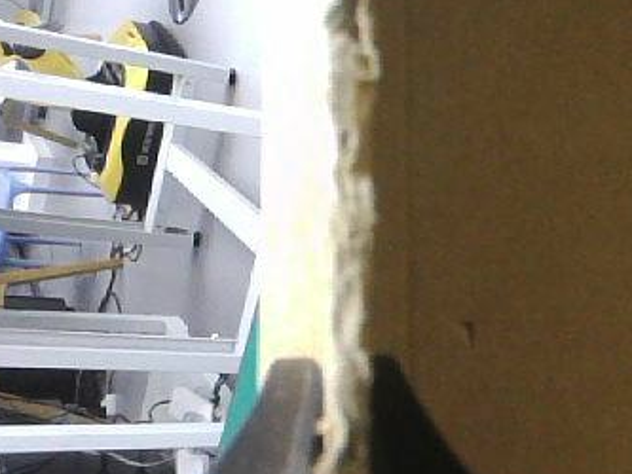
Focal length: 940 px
| lens-to-point at <177, 469> distance | 2.3 m |
| lens-to-point at <283, 471> distance | 0.1 m |
| lens-to-point at <80, 167> distance | 3.5 m |
